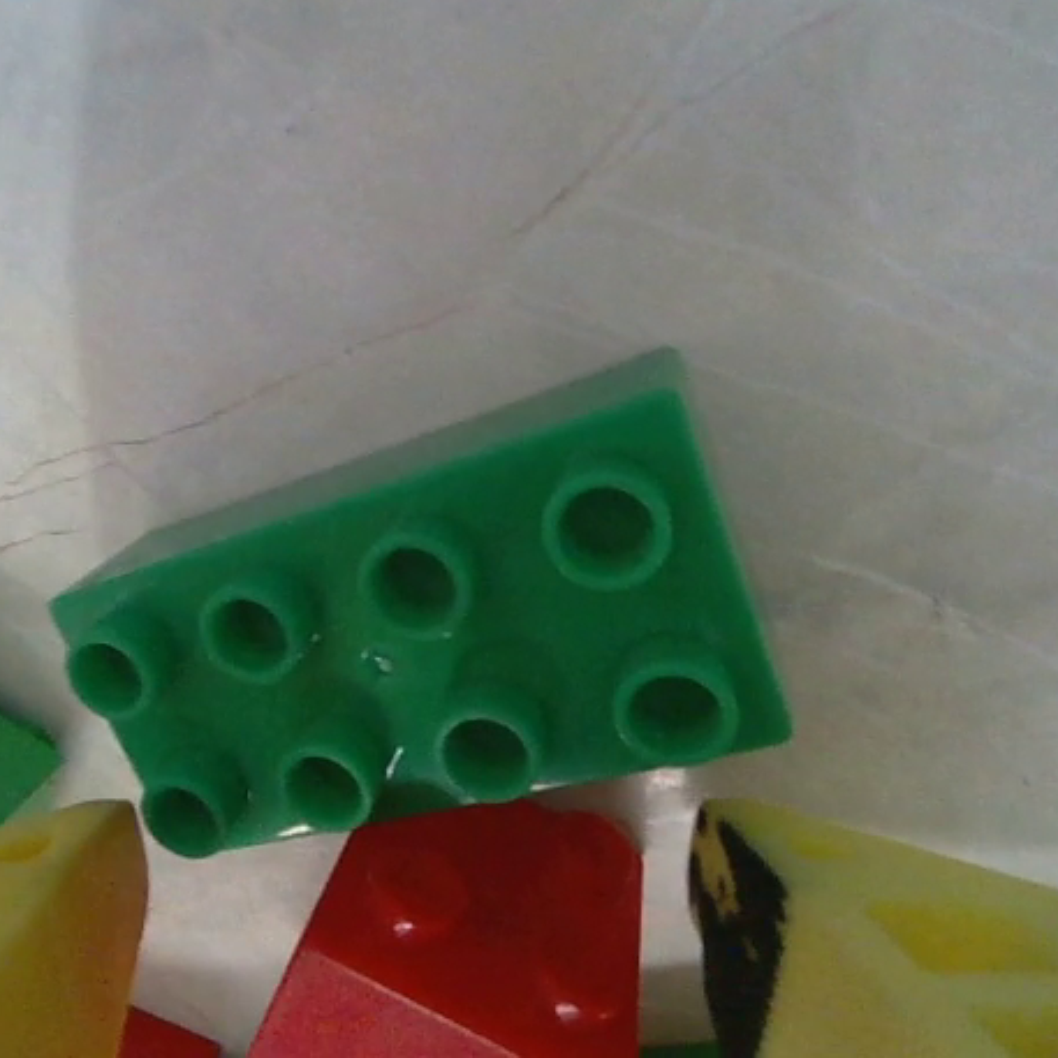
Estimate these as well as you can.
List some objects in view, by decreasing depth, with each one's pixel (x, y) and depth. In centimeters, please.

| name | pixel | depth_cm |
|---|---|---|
| red toy brick | [505, 929] | 8.5 |
| green toy brick | [547, 589] | 7.5 |

